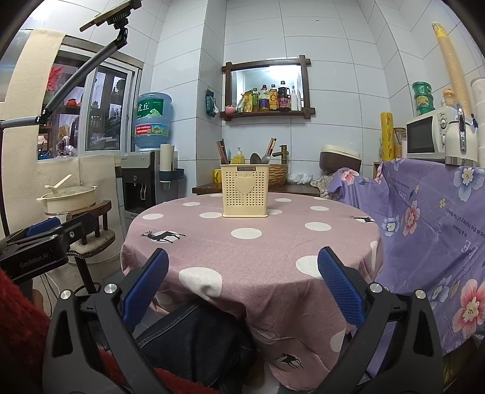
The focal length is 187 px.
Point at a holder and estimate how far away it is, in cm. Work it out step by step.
Pixel: (245, 190)
Edges: (222, 190), (267, 190)
Size in pixels = 267 - 222 = 45 px
Real size ≈ 12.9 cm
Distance from the camera = focal length · real size / size in pixels = 187 · 12.9 / 45 = 53.6 cm
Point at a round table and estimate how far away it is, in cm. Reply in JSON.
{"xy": [272, 242], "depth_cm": 36.7}
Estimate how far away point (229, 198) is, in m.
0.538
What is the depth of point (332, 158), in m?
1.093
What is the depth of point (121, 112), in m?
1.092
